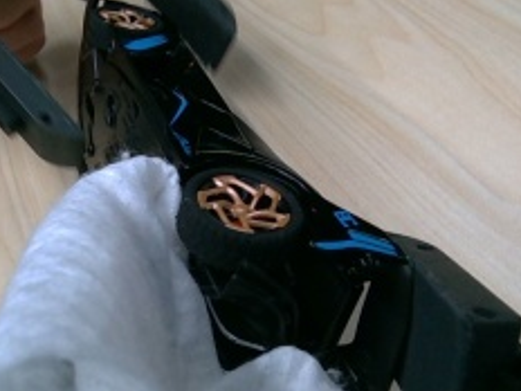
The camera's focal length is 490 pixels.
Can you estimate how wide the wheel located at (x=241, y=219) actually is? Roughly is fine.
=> 0.02 m
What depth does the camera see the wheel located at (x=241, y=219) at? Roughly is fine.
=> 0.08 m
